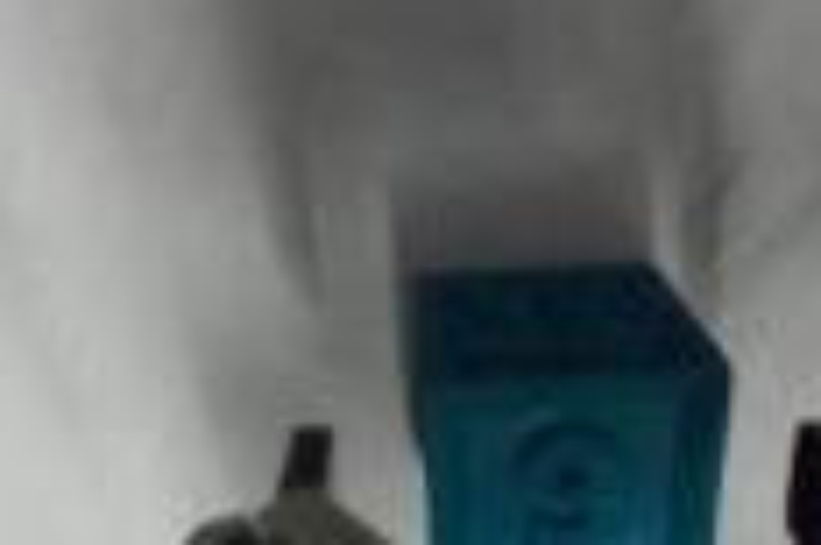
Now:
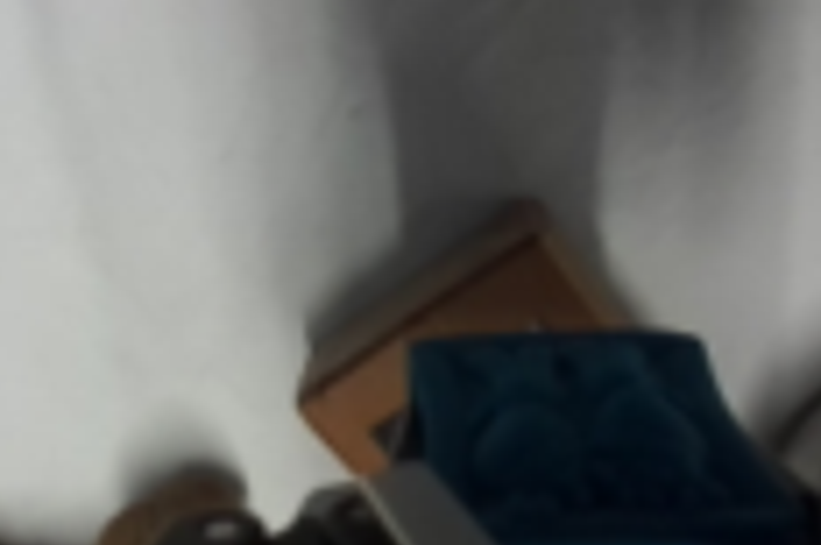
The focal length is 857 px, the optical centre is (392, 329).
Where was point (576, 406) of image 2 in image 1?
moved
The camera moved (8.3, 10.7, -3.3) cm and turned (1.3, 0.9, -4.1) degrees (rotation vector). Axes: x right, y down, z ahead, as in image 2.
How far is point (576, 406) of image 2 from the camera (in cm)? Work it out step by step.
Same point in image 1: it moved, so can't triangulate
Estimated depth ~ 13.8 cm
